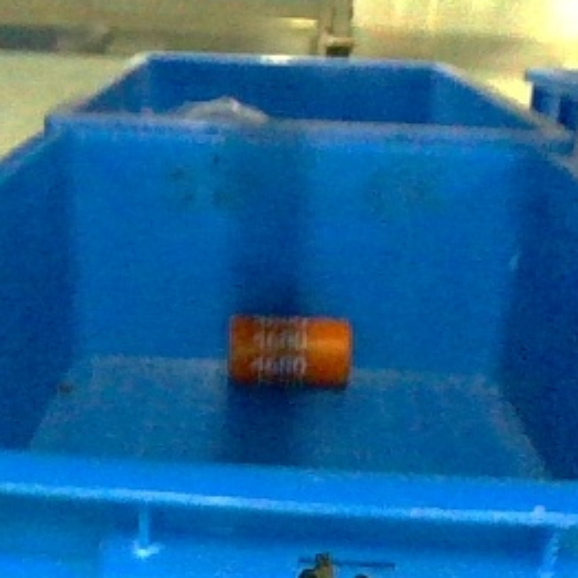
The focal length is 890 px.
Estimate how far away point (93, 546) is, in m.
0.187
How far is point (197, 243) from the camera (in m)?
0.580
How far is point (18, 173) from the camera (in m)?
0.461
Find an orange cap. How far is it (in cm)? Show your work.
Pixel: (276, 351)
Opposite edges: (230, 350), (349, 353)
Span in pixels = sqrt((349 - 230)^2 + (353 - 350)^2) = 119 px
True span: about 7.6 cm
Distance from the camera = focal length * true span / span in pixels = 890 * 7.6 / 119 = 56.8 cm
